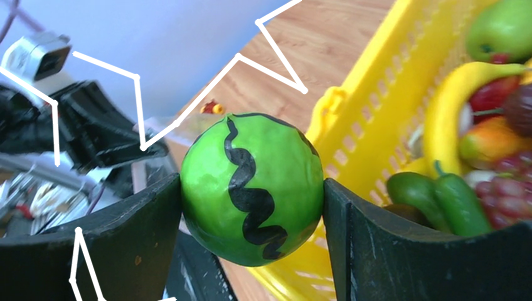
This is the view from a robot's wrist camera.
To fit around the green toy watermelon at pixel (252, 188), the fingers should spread 6.7 centimeters.
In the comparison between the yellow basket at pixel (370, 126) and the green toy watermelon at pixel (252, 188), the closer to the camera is the green toy watermelon.
